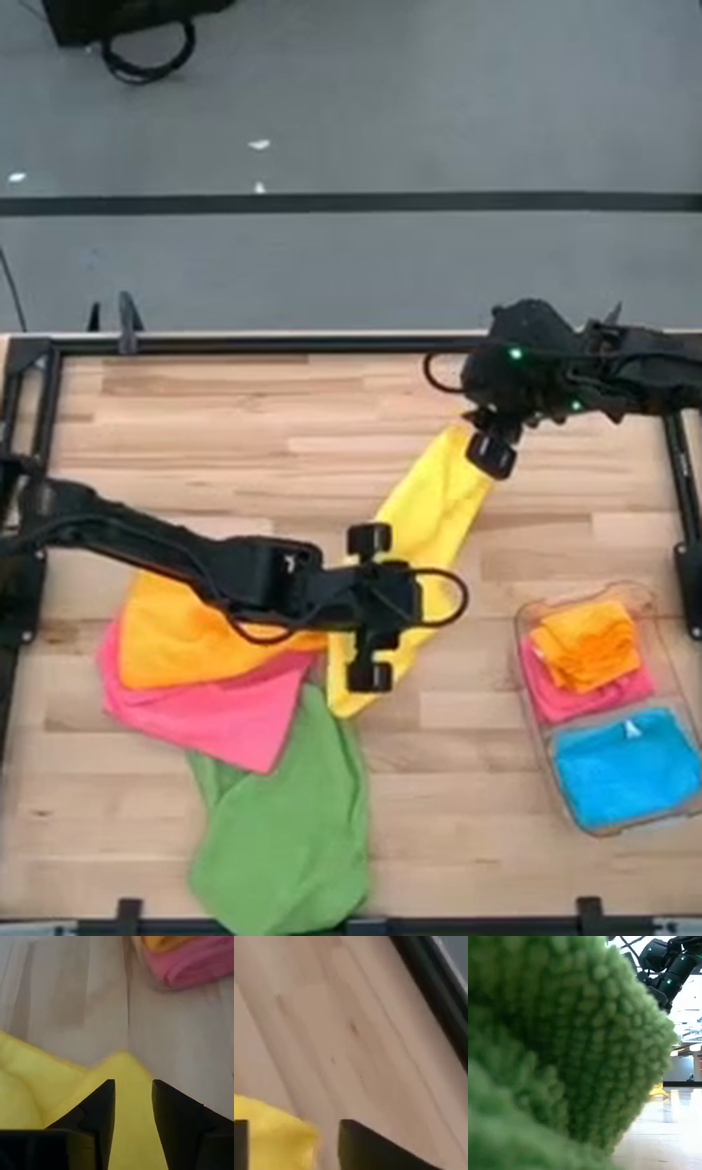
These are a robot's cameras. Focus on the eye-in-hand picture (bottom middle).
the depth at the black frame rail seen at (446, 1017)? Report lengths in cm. 32.0 cm from the camera.
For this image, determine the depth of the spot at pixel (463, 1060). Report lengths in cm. The spot at pixel (463, 1060) sits about 32.0 cm away.
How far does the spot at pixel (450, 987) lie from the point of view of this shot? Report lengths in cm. 32.0 cm.
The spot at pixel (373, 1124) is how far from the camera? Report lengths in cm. Estimated at 28.2 cm.
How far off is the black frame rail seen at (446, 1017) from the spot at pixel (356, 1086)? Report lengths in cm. I get 9.0 cm.
